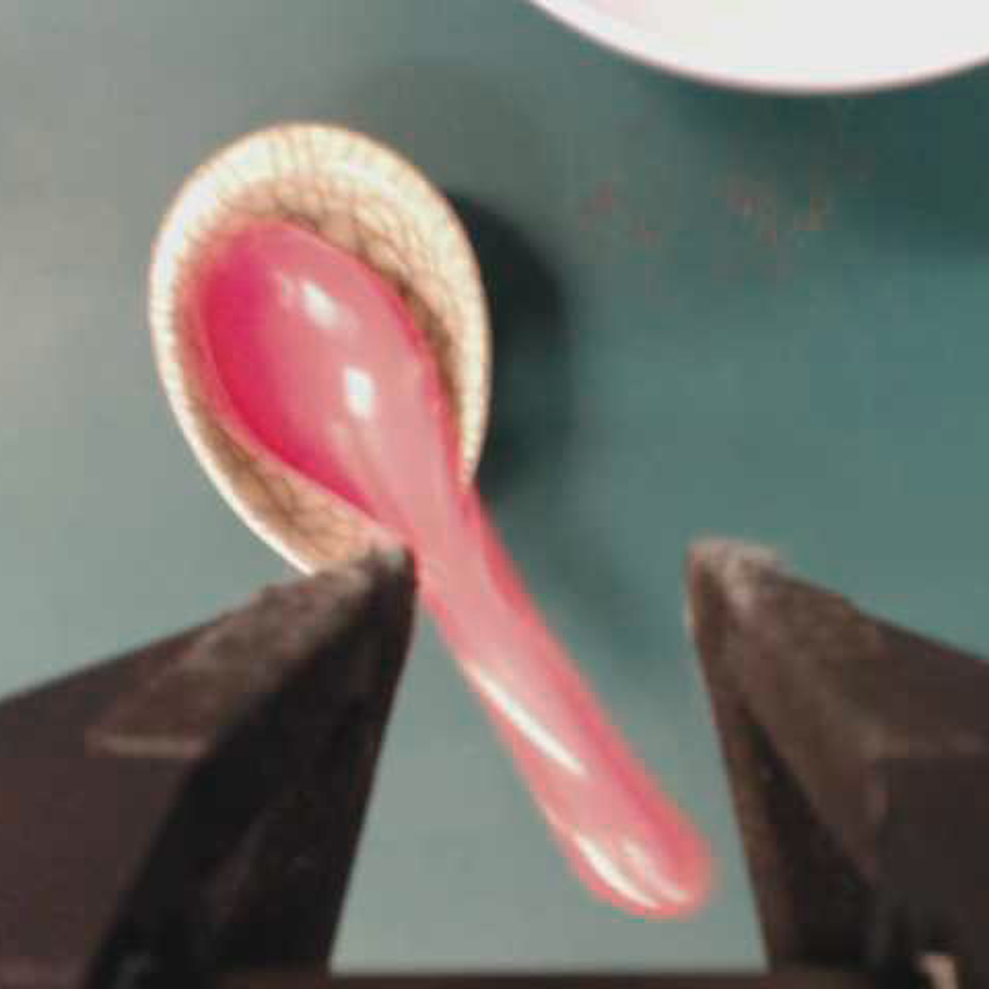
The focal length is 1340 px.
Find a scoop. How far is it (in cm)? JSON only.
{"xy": [316, 369], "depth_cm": 24.0}
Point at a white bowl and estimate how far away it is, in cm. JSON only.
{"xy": [781, 46], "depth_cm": 21.4}
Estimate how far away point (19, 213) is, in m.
0.256
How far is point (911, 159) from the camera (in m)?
0.252
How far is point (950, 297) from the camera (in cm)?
25.3
